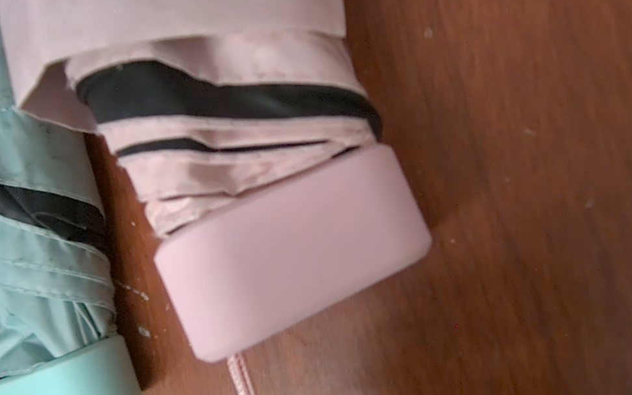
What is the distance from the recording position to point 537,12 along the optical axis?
9.6 centimetres

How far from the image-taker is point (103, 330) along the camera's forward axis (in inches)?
5.12

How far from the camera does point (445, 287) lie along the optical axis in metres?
0.10

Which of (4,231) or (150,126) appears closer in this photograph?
(150,126)

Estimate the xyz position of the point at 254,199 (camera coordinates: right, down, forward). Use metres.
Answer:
(-0.010, 0.001, 0.073)

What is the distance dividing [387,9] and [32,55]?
72 millimetres

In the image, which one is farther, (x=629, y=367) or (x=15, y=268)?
(x=15, y=268)

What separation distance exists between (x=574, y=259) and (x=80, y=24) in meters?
0.10

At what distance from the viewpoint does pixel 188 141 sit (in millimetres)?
74

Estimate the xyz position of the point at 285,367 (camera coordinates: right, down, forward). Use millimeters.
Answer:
(-9, 45, 118)

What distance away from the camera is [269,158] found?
0.247 feet

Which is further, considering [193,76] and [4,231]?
[4,231]

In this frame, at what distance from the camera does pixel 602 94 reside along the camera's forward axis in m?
0.09

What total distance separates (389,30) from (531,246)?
0.05 m

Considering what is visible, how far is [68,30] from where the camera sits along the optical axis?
75 mm

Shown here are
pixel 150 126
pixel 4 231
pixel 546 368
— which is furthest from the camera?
pixel 4 231

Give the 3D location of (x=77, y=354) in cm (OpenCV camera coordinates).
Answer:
(-7.2, 4.4, 12.4)

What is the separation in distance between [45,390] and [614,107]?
0.16m

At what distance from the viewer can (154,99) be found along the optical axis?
2.87 inches

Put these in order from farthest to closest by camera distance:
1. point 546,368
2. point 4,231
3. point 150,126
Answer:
point 4,231
point 546,368
point 150,126

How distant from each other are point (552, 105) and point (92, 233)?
127mm

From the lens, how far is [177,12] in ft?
0.24

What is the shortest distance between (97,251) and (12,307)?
28 millimetres
